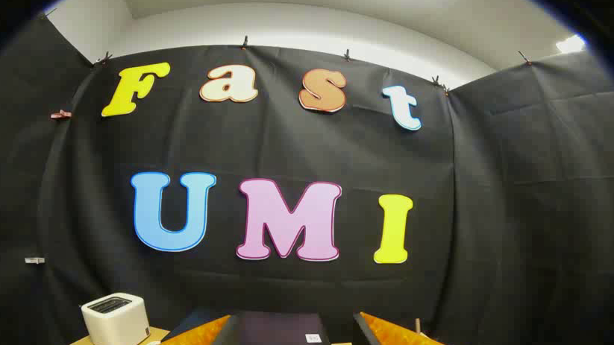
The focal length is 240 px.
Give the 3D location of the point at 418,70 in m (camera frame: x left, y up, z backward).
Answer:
(-0.716, 0.805, -1.362)

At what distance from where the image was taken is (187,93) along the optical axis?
0.91 metres

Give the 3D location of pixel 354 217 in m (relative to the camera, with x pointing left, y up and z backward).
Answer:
(-0.183, -0.194, -0.918)

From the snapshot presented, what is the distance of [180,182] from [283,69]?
28.93 inches

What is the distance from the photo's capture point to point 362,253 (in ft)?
2.89

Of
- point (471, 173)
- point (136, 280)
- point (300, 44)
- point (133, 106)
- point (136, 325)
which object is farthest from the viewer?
point (300, 44)

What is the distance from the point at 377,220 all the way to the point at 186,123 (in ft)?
2.90

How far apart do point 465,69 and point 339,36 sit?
109.0cm

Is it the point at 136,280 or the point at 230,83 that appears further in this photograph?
the point at 230,83

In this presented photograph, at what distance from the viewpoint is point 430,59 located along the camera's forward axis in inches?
57.03

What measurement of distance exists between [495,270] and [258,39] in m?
1.72

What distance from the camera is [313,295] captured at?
2.590ft

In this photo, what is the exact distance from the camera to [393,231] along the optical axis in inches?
36.97

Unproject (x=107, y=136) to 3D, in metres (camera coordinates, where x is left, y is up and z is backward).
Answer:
(0.829, 0.227, -0.776)

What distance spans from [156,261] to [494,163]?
151.7cm

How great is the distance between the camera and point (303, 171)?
0.93m

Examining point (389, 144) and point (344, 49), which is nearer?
point (389, 144)

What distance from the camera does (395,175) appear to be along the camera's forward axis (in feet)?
3.35

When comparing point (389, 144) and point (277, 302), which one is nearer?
point (277, 302)

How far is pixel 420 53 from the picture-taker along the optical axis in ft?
4.74

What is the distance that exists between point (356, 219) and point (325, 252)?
0.630ft

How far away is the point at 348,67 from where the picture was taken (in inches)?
45.91

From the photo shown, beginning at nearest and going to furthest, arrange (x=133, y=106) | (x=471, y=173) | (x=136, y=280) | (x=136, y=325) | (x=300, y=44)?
(x=136, y=325), (x=136, y=280), (x=133, y=106), (x=471, y=173), (x=300, y=44)
